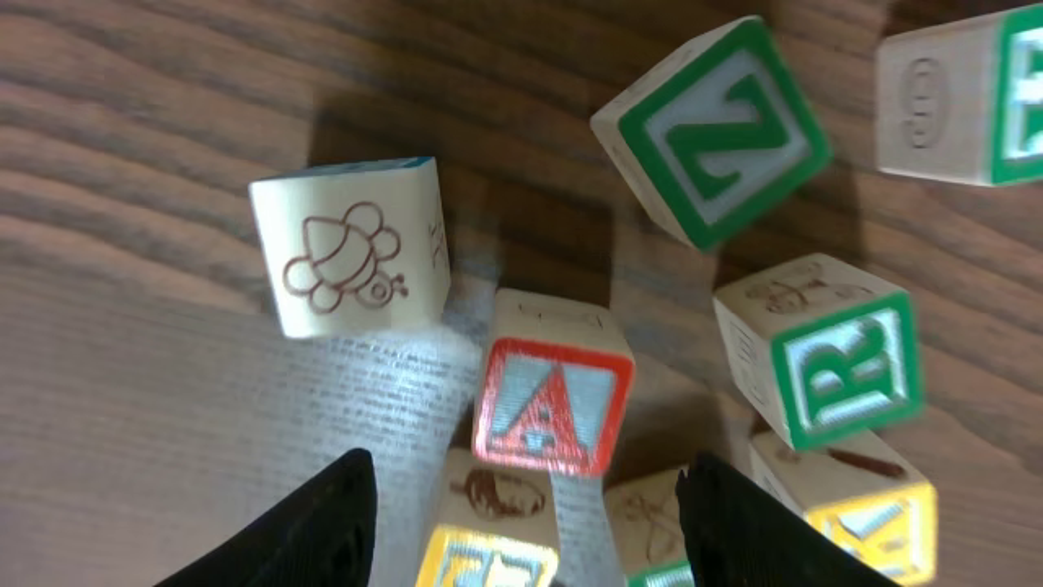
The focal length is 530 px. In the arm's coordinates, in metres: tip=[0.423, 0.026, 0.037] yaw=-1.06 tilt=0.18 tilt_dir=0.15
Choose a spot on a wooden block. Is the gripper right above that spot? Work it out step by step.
Wooden block: pixel (559, 359)
Going straight down, the gripper lands at: (515, 437)
Offset right in the image ≈ 0.009 m
Offset up in the image ≈ 0.018 m
Image right, in the arm's axes = (cos(yaw), sin(yaw)) = (cos(-1.06), sin(-1.06)) = (0.489, -0.872)
Image up, in the arm's axes = (-sin(yaw), cos(yaw)) = (0.872, 0.489)
Move = offset right × image right + offset up × image up = 0.009 × (0.489, -0.872) + 0.018 × (0.872, 0.489) = (0.020, 0.001) m
New position = tip + move = (0.423, 0.026) + (0.020, 0.001) = (0.443, 0.027) m
Distance to move = √(0.020² + 0.001²) = 0.02002 m
Lined up (within 0.02 m)? 0.02002 ≥ 0.02, so no
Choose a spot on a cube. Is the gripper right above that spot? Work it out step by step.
Cube: pixel (494, 520)
Going straight down, the gripper lands at: (515, 437)
Offset right in the image ≈ -0.005 m
Offset up in the image ≈ -0.025 m
Image right, in the arm's axes = (cos(yaw), sin(yaw)) = (cos(-1.06), sin(-1.06)) = (0.489, -0.872)
Image up, in the arm's axes = (-sin(yaw), cos(yaw)) = (0.872, 0.489)
Move = offset right × image right + offset up × image up = -0.005 × (0.489, -0.872) + (-0.025) × (0.872, 0.489) = (-0.024, -0.008) m
New position = tip + move = (0.423, 0.026) + (-0.024, -0.008) = (0.399, 0.018) m
Distance to move = √((-0.024)² + (-0.008)²) = 0.025 m
Lined up (within 0.02 m)? 0.025 ≥ 0.02, so no
